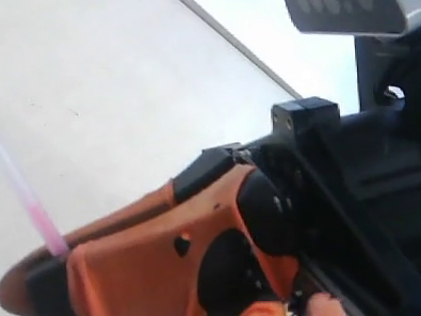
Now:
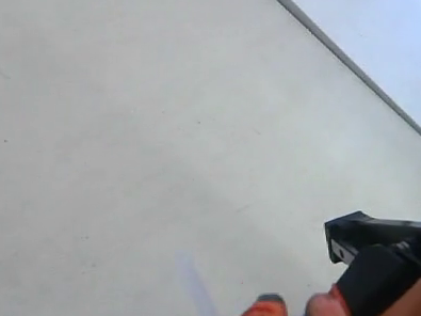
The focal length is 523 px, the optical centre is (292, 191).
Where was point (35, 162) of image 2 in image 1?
out of view
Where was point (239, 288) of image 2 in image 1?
hidden
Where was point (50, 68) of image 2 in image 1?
out of view
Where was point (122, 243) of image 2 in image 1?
out of view
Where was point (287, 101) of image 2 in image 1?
[172, 85]
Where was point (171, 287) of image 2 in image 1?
hidden
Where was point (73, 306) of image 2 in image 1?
out of view
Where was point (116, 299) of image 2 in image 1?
out of view
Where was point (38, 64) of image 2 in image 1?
out of view
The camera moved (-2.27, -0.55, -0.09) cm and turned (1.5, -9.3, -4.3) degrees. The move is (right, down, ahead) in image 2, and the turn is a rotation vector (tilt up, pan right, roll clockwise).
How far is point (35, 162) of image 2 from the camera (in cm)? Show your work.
Same point in image 1: out of view, so can't triangulate
Depth by eye ≈ 39.9 cm
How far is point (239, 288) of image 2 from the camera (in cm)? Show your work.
Same point in image 1: hidden, so can't triangulate
Depth by eye ≈ 44.1 cm
